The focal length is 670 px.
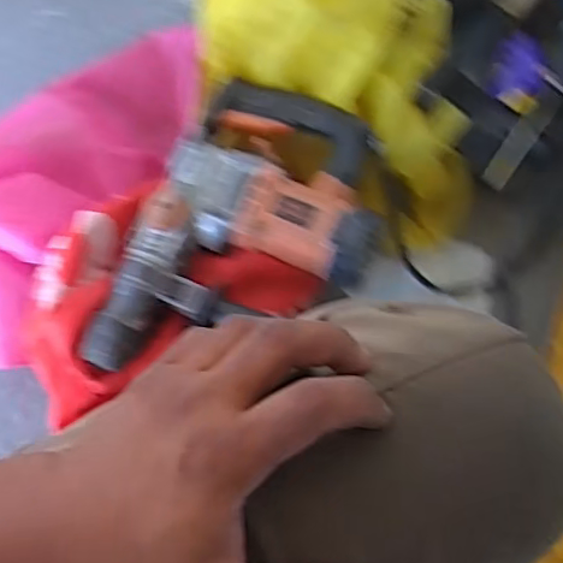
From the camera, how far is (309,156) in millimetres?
689

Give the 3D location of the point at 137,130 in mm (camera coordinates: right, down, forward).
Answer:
(-161, -169, 728)

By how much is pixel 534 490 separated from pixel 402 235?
0.431 m

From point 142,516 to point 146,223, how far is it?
407 mm

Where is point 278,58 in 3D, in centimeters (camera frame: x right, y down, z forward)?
(-0.4, -23.2, 68.2)

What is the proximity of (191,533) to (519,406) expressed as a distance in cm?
15.6

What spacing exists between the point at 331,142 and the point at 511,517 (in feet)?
1.472

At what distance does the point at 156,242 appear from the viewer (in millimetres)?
647

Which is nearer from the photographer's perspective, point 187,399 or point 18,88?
point 187,399

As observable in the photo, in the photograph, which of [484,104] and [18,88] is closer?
[484,104]

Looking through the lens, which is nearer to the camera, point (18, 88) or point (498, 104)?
point (498, 104)

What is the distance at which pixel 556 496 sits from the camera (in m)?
0.321

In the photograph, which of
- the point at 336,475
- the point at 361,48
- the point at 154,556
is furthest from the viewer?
the point at 361,48

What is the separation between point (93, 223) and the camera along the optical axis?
64.9cm

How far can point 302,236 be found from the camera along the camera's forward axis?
0.631 metres

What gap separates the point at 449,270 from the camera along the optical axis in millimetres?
790

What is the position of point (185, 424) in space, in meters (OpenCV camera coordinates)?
(-0.041, 0.059, 0.282)

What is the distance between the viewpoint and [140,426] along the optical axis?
0.297 meters

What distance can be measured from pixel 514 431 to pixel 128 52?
2.087 feet

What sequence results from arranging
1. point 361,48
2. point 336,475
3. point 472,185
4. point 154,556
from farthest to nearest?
1. point 472,185
2. point 361,48
3. point 336,475
4. point 154,556

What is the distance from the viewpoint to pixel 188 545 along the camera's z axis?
26.9 centimetres

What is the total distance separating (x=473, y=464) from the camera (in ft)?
1.020
